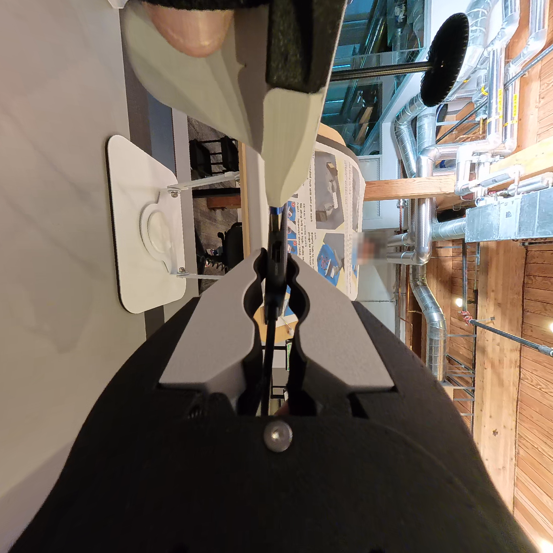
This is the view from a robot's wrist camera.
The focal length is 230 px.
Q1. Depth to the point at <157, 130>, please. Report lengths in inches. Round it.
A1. 15 in

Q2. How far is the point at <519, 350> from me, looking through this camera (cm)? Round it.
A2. 256 cm

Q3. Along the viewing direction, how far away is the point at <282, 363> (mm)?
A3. 3458 mm

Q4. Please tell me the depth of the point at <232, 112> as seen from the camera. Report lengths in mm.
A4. 72 mm

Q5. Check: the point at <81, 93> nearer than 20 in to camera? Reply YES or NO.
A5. YES

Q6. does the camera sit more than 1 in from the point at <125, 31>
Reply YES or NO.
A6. YES

